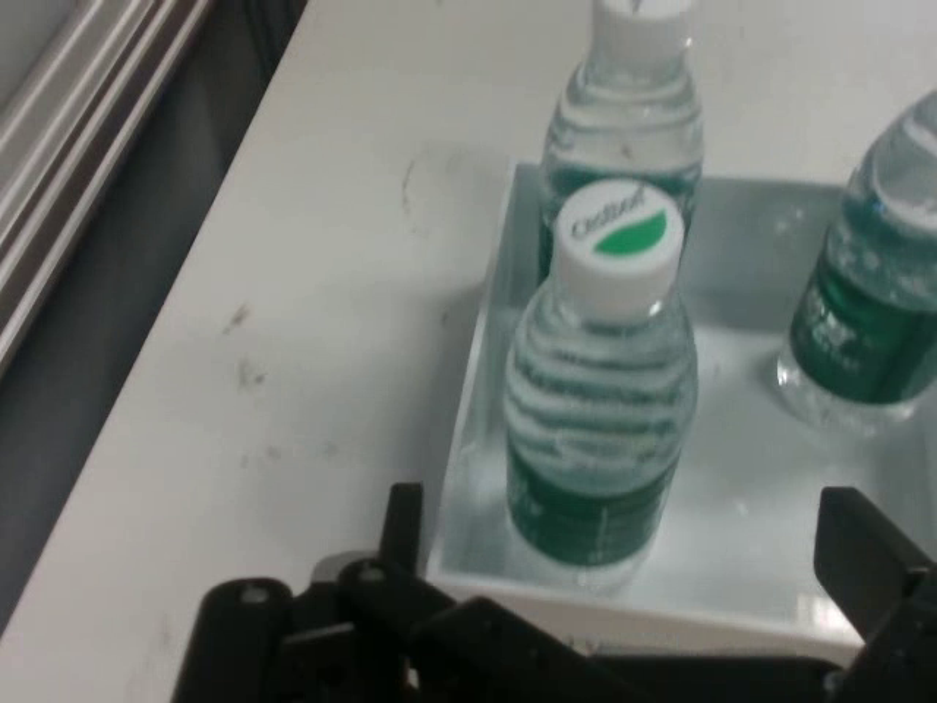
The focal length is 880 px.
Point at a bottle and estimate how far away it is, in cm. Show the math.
Pixel: (600, 377)
Endpoints: (505, 385), (696, 385)
Size in pixels = 696 - 505 = 191 px
Actual size ≈ 5.9 cm
Distance = focal length * actual size / size in pixels = 880 * 5.9 / 191 = 27.2 cm
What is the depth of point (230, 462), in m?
0.41
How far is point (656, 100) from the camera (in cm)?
29.7
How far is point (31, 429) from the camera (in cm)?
69.3
